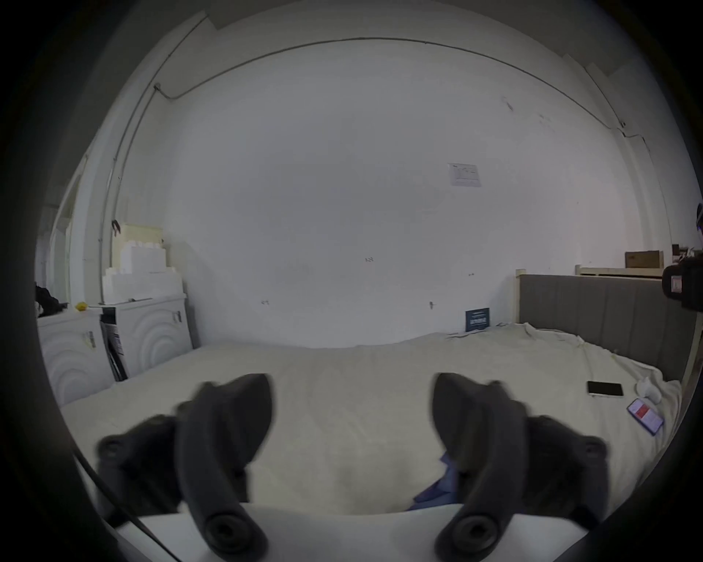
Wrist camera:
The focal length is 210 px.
distance from camera to the point at <209, 198>, in cm? Return JSON. Answer: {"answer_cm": 117.6}
distance from camera to the point at <453, 343>, in cm? Return JSON. Answer: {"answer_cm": 92.0}
distance from camera to the point at <323, 307>, in cm? Return JSON. Answer: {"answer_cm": 115.8}
distance from camera to the point at <209, 313>, in cm? Return JSON. Answer: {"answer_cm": 121.3}
distance from camera to the point at <314, 336>, in cm? Return JSON. Answer: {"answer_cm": 116.5}
